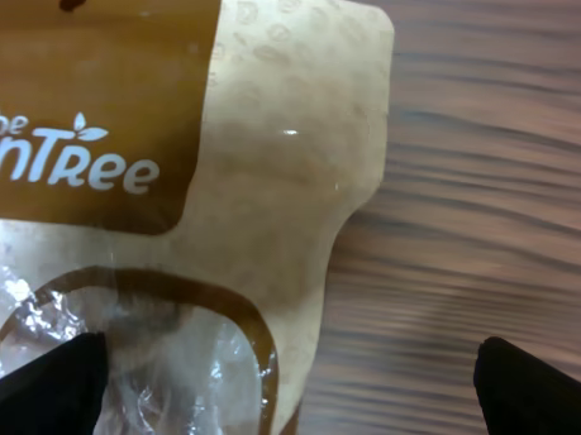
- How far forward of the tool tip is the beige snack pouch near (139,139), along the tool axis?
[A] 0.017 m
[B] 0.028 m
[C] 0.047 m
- [B] 0.028 m
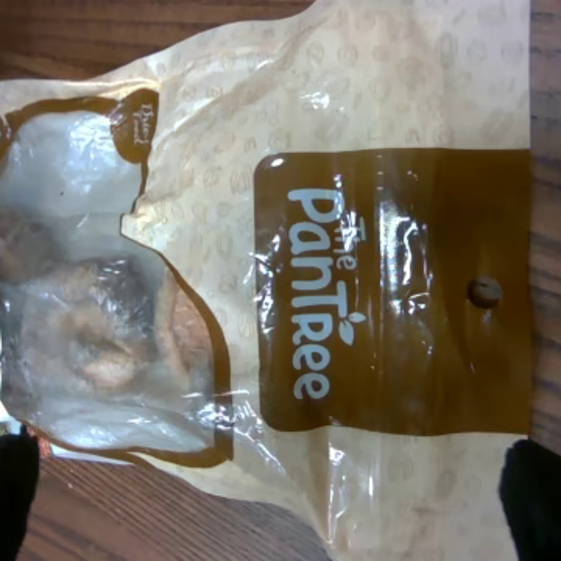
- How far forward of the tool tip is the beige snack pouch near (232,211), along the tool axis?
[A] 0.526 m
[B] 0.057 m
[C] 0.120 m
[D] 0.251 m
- [B] 0.057 m
